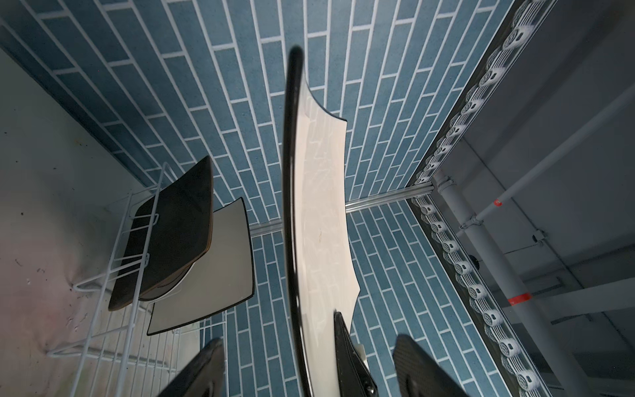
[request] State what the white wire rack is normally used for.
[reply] It is normally used to hold dishes upright for drying or storage.
[request] What is the true 3D distance from the white square plate located at [220, 268] to the black plate located at [172, 233]? [cm]
[reply] It's about 12cm.
[request] Give me the depth of the white square plate located at [220, 268]. [cm]
[reply] Looks like 43cm.
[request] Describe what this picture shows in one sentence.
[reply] A gripper holds a pale plate with a dark rim near a white wire rack containing more plates, with a blue tiled wall behind and pipes along a grey ceiling.
[request] Which is further off, the black plate located at [172, 233] or point [175, 128]?
[reply] Point [175, 128] lies farther out.
[request] what is distance between point [238, 330] and point [77, 101]
[cm]
[reply] Best guess: 63cm.
